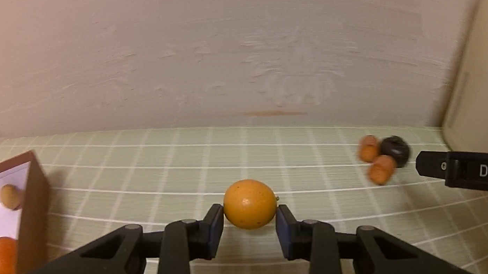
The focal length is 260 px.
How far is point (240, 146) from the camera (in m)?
0.27
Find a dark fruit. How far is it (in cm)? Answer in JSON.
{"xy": [393, 146], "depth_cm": 24.2}
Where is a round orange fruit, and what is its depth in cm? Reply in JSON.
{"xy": [250, 202], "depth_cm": 14.5}
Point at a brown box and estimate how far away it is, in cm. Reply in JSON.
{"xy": [34, 210], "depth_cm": 15.6}
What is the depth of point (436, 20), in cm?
24.9
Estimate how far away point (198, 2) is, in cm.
24.4
